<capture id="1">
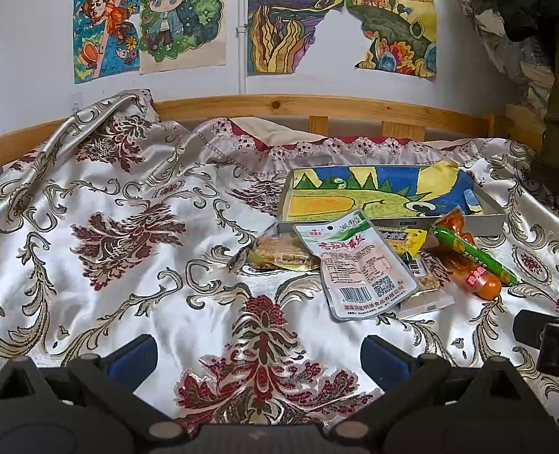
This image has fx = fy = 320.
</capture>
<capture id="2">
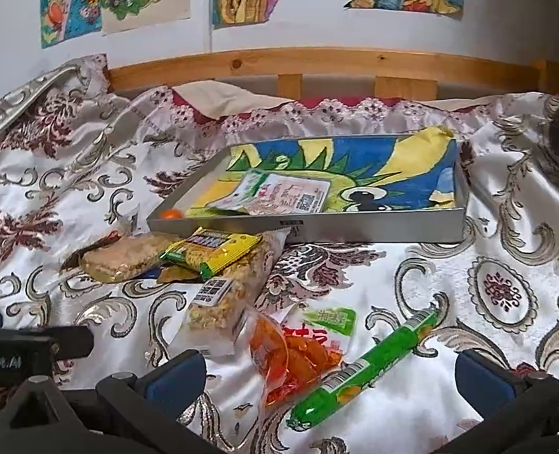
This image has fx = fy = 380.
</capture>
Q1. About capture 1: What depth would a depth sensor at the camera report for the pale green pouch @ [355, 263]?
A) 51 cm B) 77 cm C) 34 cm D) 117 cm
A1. C

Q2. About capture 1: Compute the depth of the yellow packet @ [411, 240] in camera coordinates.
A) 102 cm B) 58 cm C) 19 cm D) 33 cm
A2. D

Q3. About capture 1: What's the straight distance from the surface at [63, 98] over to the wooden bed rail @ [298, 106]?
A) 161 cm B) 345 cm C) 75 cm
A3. C

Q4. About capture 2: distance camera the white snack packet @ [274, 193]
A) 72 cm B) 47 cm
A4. B

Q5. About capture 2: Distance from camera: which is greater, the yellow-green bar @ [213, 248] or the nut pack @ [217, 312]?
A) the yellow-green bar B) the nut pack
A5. A

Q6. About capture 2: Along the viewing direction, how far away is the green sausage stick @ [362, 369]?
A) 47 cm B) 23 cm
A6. B

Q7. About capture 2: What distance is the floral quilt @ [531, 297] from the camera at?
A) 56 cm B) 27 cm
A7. B

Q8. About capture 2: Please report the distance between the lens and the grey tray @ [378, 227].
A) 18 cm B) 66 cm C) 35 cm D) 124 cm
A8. C

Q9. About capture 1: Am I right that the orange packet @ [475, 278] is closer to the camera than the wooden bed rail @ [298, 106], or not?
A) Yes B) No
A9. A

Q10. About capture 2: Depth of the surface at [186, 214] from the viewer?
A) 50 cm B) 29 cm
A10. A

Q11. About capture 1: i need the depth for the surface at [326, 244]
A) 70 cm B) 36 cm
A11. B

